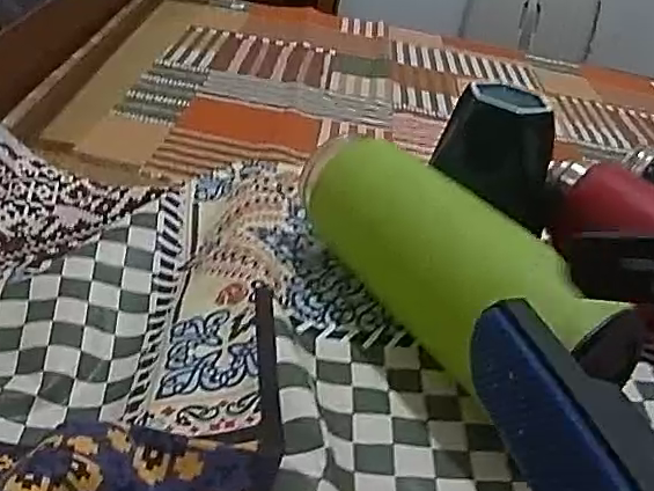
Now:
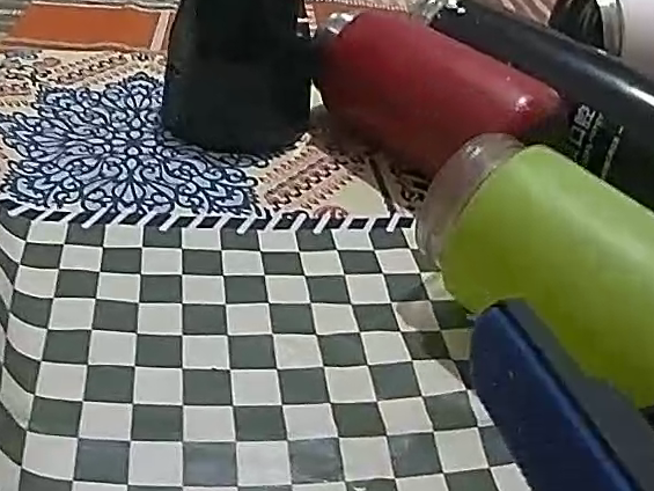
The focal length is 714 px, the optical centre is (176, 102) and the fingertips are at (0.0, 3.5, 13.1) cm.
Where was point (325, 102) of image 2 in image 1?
[553, 245]
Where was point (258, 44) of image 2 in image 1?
[515, 193]
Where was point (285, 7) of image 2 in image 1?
[543, 160]
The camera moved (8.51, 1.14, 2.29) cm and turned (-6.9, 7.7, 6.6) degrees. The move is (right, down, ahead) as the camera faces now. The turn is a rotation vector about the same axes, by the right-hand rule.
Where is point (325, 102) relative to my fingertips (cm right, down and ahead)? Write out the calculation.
Match in image 1: (553, 245)
Lens distortion: too large to triangulate
Depth by eye ≈ 33.5 cm
Right of the camera = (x - centre x) * depth / focal length = (325 - 176) * 33.5 / 714 = 7.0 cm
Down from the camera = (y - centre y) * depth / focal length = (102 - 102) * 33.5 / 714 = 0.0 cm
From the fingertips = (right, down, depth) - fingertips = (7.0, 0.0, 33.5) - (0.0, 3.5, 13.1) = (7.0, -3.5, 20.4) cm
Between the fingers? no
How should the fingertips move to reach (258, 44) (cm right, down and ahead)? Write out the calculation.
Match in image 1: (515, 193)
Lens distortion: too large to triangulate
Depth by eye ≈ 31.0 cm
Right of the camera = (x - centre x) * depth / focal length = (258 - 176) * 31.0 / 714 = 3.6 cm
Down from the camera = (y - centre y) * depth / focal length = (44 - 102) * 31.0 / 714 = -2.5 cm
From the fingertips = (right, down, depth) - fingertips = (3.6, -2.5, 31.0) - (0.0, 3.5, 13.1) = (3.6, -6.0, 17.9) cm
Between the fingers? no
